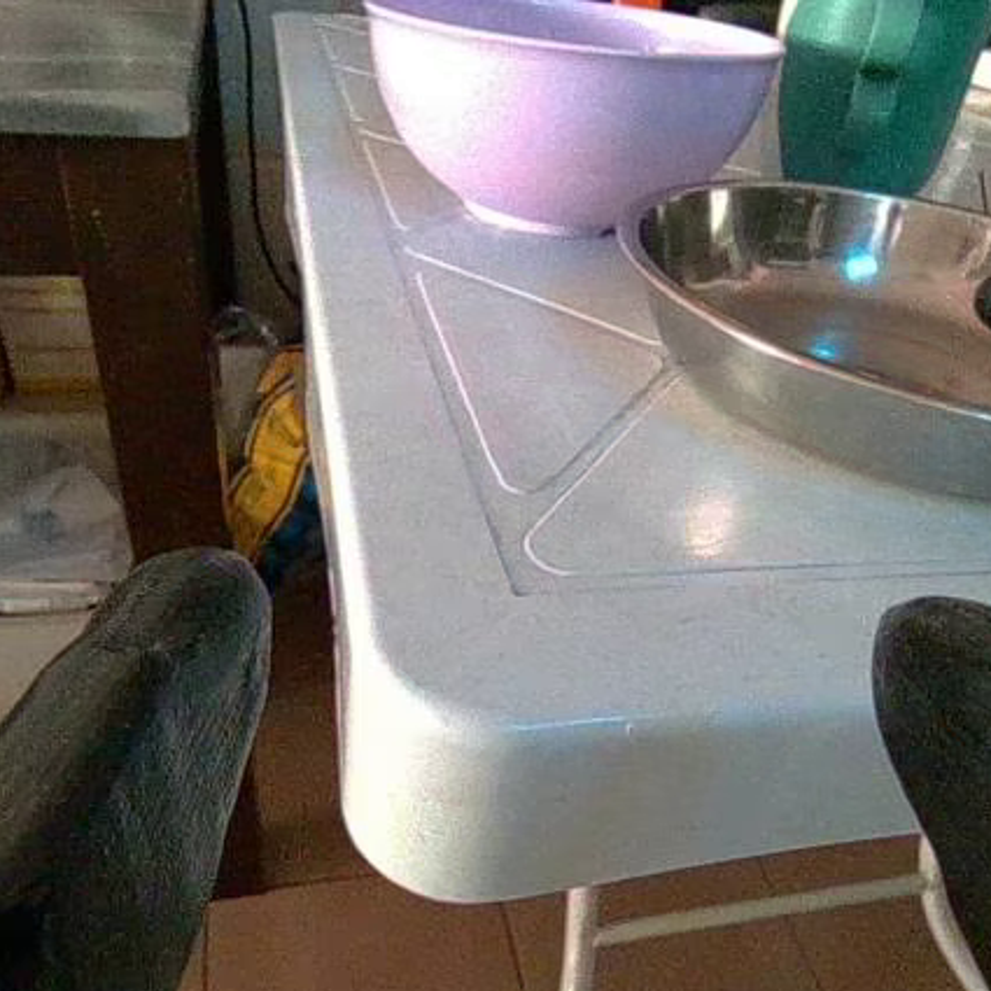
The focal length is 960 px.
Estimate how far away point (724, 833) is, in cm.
16.0
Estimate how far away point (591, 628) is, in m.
0.159
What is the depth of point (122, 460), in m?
0.594
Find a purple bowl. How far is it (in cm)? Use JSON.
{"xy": [558, 110], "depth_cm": 28.7}
